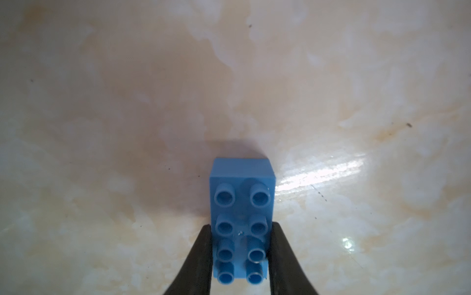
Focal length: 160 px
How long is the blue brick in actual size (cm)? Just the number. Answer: 6.2
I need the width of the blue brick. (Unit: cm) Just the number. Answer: 3.0
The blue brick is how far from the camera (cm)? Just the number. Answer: 7.7
